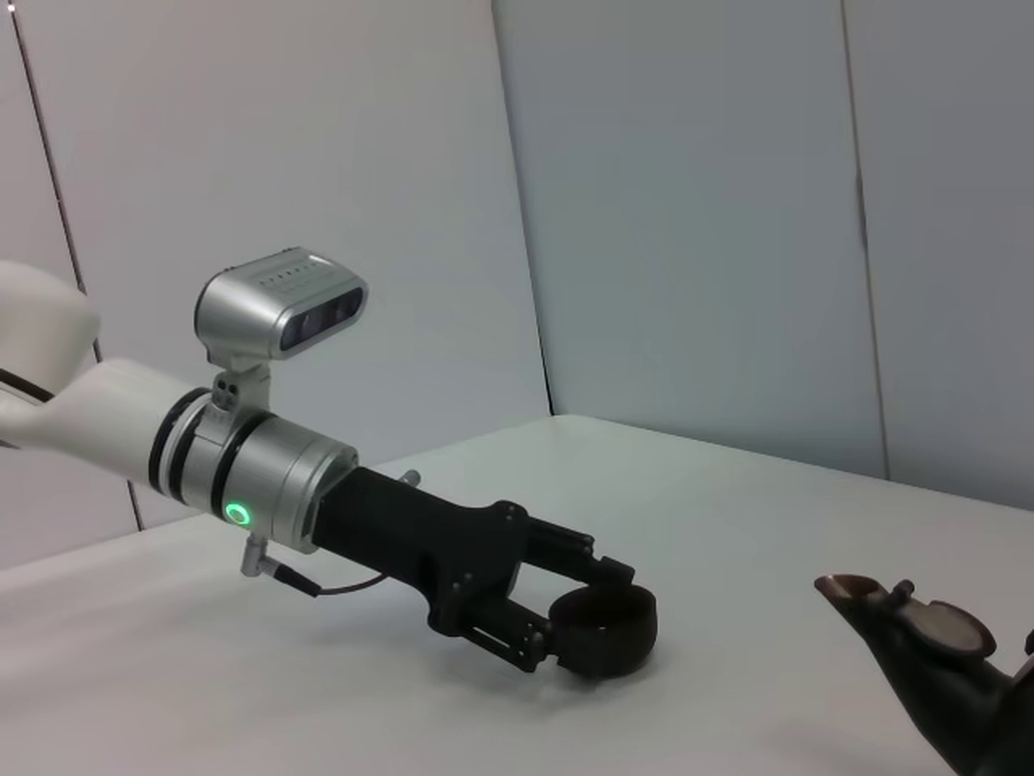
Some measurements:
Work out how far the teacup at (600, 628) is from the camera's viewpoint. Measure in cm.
43.9
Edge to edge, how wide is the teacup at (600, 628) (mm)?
49
